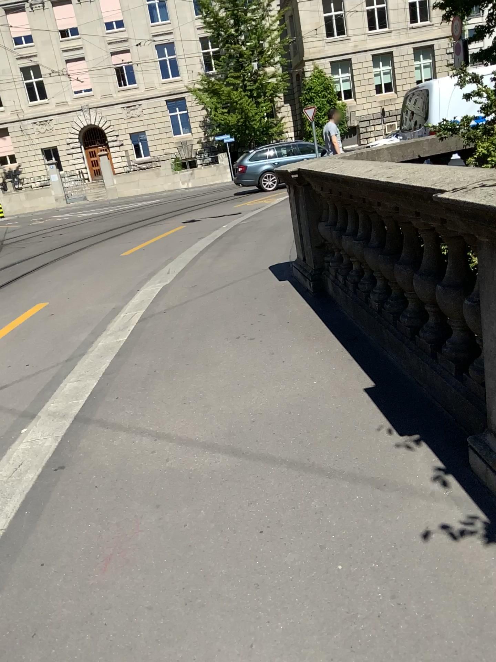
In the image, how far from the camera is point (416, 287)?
2738 millimetres

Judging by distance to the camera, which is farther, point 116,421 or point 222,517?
point 116,421

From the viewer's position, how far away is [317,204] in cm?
451

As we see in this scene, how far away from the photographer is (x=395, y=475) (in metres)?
2.17

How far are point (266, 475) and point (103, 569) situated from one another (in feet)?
2.41

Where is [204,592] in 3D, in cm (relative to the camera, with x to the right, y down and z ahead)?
(-15, 86, 179)

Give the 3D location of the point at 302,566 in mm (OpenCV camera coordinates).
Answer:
(176, 782, 1815)

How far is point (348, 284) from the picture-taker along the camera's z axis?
4.08m

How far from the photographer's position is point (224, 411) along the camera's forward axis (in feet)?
9.81

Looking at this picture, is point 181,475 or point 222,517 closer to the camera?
point 222,517

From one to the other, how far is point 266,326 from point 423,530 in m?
2.47

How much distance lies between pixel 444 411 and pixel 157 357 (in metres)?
2.15

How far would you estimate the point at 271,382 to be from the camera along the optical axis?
3225mm

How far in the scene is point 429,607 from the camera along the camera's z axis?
158 centimetres

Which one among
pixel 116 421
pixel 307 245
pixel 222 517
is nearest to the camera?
pixel 222 517

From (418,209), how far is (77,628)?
201cm

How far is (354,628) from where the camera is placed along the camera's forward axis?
156 centimetres

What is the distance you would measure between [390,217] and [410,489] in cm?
141

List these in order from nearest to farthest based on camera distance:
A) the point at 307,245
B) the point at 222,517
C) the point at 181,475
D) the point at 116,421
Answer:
the point at 222,517, the point at 181,475, the point at 116,421, the point at 307,245

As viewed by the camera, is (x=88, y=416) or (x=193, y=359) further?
(x=193, y=359)

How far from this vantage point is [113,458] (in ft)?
8.96

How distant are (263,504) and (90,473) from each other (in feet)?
3.12

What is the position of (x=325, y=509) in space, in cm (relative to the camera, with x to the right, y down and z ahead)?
(29, 67, 206)
